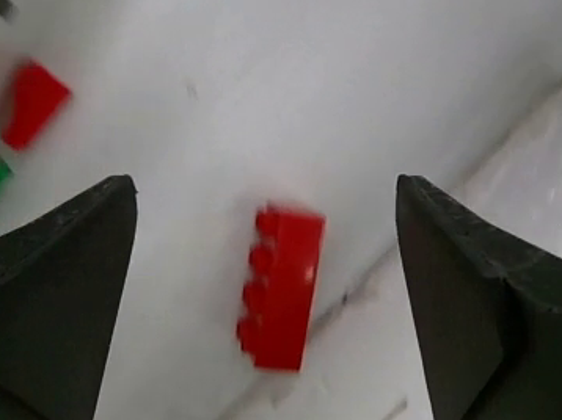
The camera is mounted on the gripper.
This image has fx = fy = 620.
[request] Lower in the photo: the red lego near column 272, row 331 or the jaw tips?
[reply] the red lego near column 272, row 331
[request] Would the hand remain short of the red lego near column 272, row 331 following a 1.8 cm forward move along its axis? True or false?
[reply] false
